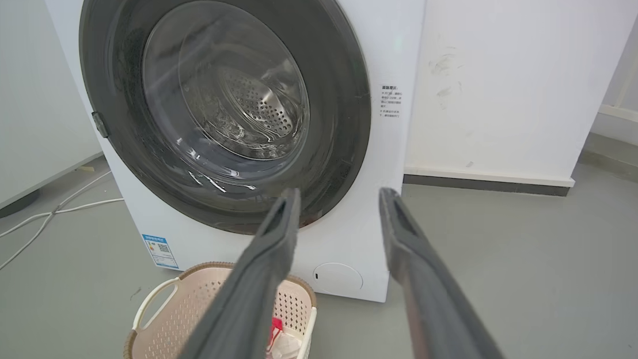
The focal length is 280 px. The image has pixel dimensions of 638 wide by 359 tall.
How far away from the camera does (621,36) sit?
0.74 metres

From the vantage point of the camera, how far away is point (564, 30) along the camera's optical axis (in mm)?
767

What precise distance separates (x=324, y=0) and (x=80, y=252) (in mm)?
1028

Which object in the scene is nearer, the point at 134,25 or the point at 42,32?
the point at 134,25

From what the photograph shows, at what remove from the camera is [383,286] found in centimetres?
62.6

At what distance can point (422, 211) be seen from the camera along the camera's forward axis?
98.3 cm

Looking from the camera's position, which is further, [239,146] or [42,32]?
[42,32]

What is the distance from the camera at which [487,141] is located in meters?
0.98

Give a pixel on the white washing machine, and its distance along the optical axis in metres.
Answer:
(393, 50), 0.380 metres

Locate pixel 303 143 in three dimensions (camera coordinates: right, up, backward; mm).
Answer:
(-28, 61, -485)

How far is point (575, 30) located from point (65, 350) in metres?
1.54

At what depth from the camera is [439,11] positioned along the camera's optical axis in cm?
82.1

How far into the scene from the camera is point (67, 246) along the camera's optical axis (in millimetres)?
925

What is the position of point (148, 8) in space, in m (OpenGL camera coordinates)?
(-0.250, 0.251, -0.420)

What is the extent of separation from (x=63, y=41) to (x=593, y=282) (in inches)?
50.76

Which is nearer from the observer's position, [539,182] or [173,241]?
[173,241]

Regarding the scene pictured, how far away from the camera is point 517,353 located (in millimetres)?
562

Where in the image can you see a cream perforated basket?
(151, 299)

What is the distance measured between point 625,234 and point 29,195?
7.018ft
